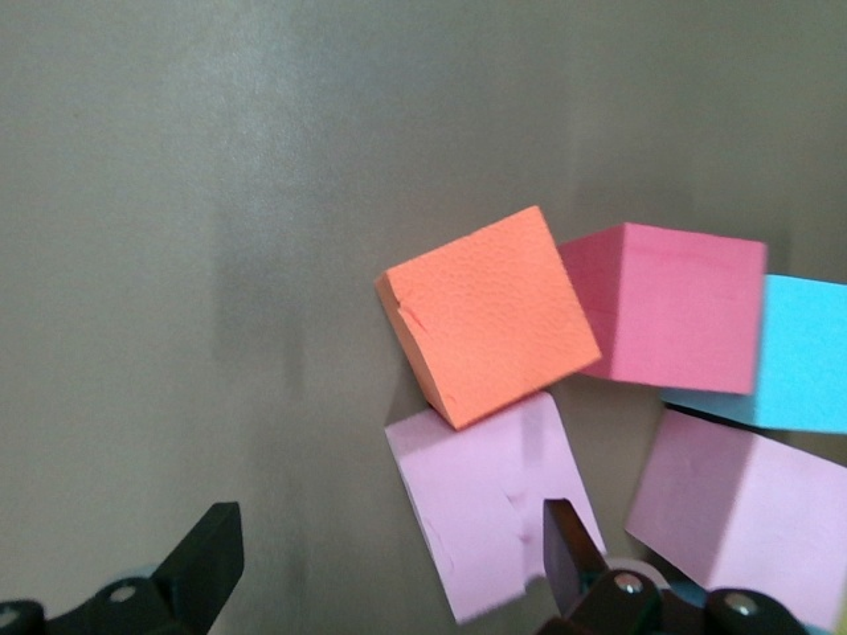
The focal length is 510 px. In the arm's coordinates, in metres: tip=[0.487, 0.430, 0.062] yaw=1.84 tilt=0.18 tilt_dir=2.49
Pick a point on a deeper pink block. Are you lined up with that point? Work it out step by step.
Deeper pink block: pixel (675, 303)
Spot straight below the gripper: (380, 452)
Gap right in the image ≈ 0.107 m
Gap up in the image ≈ 0.064 m
Image right, in the arm's axes = (cos(yaw), sin(yaw)) = (cos(1.84), sin(1.84)) = (-0.266, 0.964)
Image up, in the arm's axes = (-sin(yaw), cos(yaw)) = (-0.964, -0.266)
Move = gap right × image right + gap up × image up = 0.107 × (-0.266, 0.964) + 0.064 × (-0.964, -0.266) = (-0.090, 0.086) m
New position = tip + move = (0.487, 0.430) + (-0.090, 0.086) = (0.397, 0.516) m
Distance to move = √((-0.090)² + 0.086²) = 0.124 m
Lined up (within 0.02 m)? 0.124 ≥ 0.02, so no
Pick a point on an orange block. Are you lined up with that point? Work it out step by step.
Orange block: pixel (491, 311)
Spot straight below the gripper: (380, 452)
Gap right in the image ≈ 0.035 m
Gap up in the image ≈ 0.062 m
Image right, in the arm's axes = (cos(yaw), sin(yaw)) = (cos(1.84), sin(1.84)) = (-0.266, 0.964)
Image up, in the arm's axes = (-sin(yaw), cos(yaw)) = (-0.964, -0.266)
Move = gap right × image right + gap up × image up = 0.035 × (-0.266, 0.964) + 0.062 × (-0.964, -0.266) = (-0.069, 0.017) m
New position = tip + move = (0.487, 0.430) + (-0.069, 0.017) = (0.418, 0.447) m
Distance to move = √((-0.069)² + 0.017²) = 0.071 m
Lined up (within 0.02 m)? 0.071 ≥ 0.02, so no
